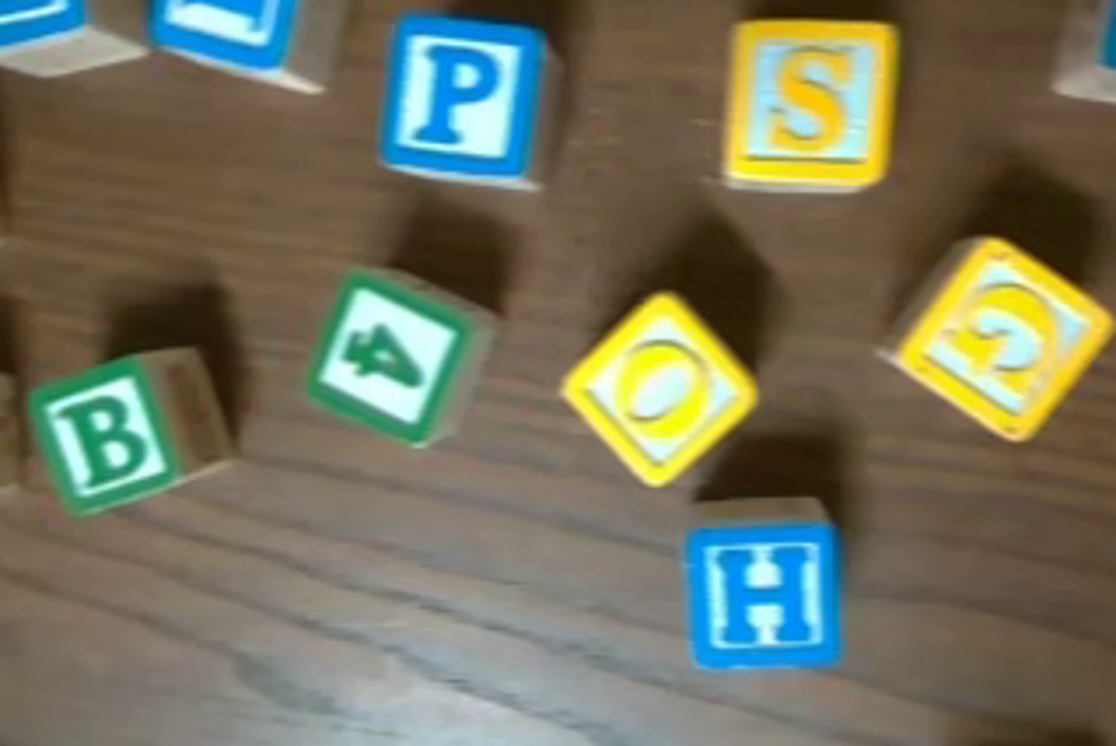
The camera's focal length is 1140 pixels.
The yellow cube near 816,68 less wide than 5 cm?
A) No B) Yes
B
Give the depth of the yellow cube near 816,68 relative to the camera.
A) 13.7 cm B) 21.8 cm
B
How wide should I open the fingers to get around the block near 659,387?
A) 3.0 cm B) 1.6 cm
A
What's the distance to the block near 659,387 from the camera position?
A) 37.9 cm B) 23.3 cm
B
